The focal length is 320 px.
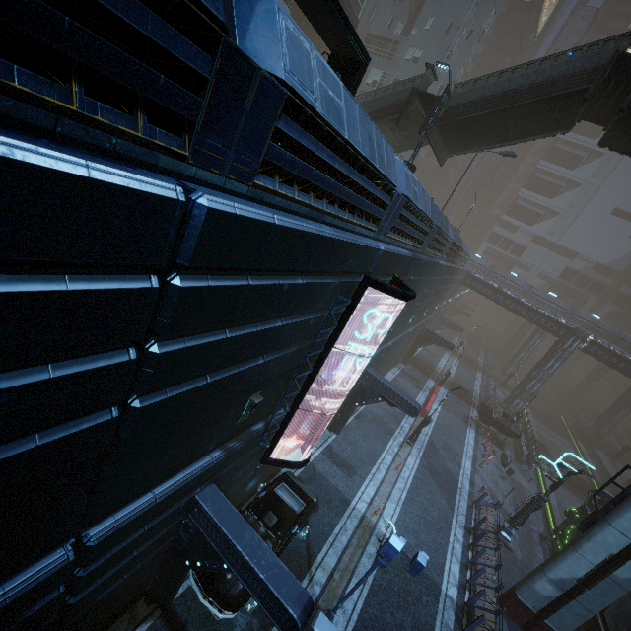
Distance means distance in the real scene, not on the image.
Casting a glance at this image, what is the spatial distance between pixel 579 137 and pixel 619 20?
33012 millimetres

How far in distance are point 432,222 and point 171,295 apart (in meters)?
11.5

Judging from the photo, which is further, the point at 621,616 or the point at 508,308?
the point at 508,308

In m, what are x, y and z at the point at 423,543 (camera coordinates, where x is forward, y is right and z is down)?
(15.73, 5.38, 11.38)

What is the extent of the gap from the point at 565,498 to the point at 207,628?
32636mm

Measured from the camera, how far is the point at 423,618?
1261 centimetres

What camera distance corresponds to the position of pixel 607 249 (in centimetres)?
6131

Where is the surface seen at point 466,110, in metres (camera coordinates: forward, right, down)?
(14.47, 6.94, -9.38)

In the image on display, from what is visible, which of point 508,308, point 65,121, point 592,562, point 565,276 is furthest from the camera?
point 565,276

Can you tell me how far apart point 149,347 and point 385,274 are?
831 centimetres

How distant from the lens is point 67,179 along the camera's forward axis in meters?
2.18

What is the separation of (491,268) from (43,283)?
5570 cm

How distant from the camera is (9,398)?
2.74 meters

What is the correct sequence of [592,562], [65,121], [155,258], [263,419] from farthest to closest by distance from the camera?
[592,562]
[263,419]
[155,258]
[65,121]

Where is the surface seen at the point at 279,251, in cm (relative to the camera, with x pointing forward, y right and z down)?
(467, -53, -94)

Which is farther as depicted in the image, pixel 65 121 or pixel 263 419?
pixel 263 419

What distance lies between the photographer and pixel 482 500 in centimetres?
2086

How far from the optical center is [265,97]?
3.53 metres

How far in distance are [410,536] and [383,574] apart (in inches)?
117

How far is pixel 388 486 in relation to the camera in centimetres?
1800

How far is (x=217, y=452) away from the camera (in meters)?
7.83

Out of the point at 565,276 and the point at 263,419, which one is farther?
the point at 565,276

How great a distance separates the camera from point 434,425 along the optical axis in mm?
26594
